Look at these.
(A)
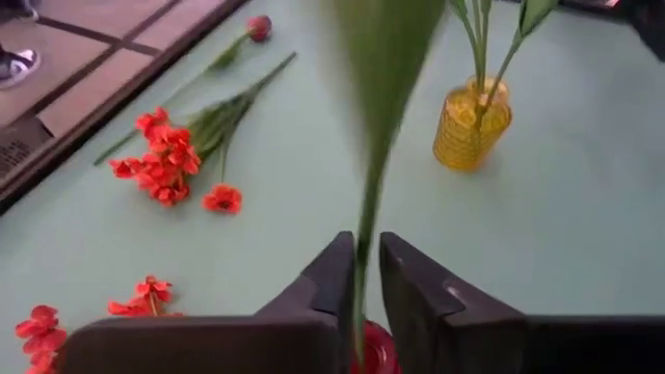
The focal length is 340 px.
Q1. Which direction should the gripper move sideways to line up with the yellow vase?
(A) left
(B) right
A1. (B)

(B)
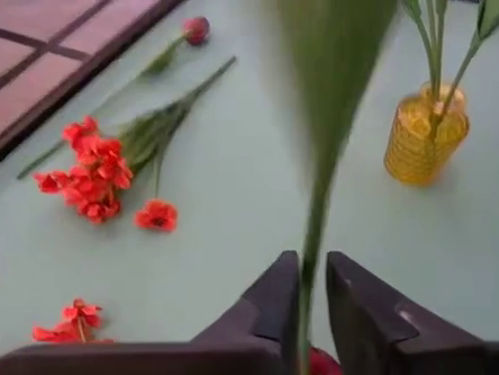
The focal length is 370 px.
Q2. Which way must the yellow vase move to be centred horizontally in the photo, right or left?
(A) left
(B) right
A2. (A)

